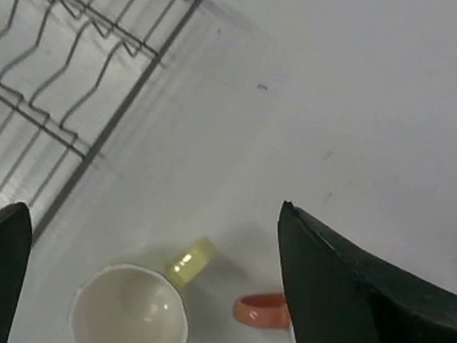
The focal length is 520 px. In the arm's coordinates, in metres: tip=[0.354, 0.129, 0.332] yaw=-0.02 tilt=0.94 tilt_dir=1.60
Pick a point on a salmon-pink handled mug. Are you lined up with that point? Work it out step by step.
Salmon-pink handled mug: at (257, 310)
Where the gripper would land if it went straight down: (194, 196)
Gap right in the image ≈ 0.049 m
Gap up in the image ≈ -0.081 m
Image right, in the arm's axes = (cos(yaw), sin(yaw)) = (cos(-0.02), sin(-0.02)) = (1.000, -0.020)
Image up, in the arm's axes = (-sin(yaw), cos(yaw)) = (0.020, 1.000)
Move = gap right · image right + gap up · image up = 0.049 · (1.000, -0.020) + (-0.081) · (0.020, 1.000) = (0.047, -0.082) m
New position = tip + move = (0.354, 0.129) + (0.047, -0.082) = (0.401, 0.047) m
Length of the move = √(0.047² + (-0.082)²) = 0.095 m
Lined up (within 0.02 m)? 0.095 ≥ 0.02, so no
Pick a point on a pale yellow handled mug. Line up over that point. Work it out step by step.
Pale yellow handled mug: at (129, 326)
Where the gripper would land if it went straight down: (194, 196)
Gap right in the image ≈ -0.052 m
Gap up in the image ≈ -0.106 m
Image right, in the arm's axes = (cos(yaw), sin(yaw)) = (cos(-0.02), sin(-0.02)) = (1.000, -0.020)
Image up, in the arm's axes = (-sin(yaw), cos(yaw)) = (0.020, 1.000)
Move = gap right · image right + gap up · image up = -0.052 · (1.000, -0.020) + (-0.106) · (0.020, 1.000) = (-0.054, -0.105) m
New position = tip + move = (0.354, 0.129) + (-0.054, -0.105) = (0.300, 0.024) m
Length of the move = √((-0.054)² + (-0.105)²) = 0.118 m
Lined up already (within 0.02 m)? 0.118 ≥ 0.02, so no
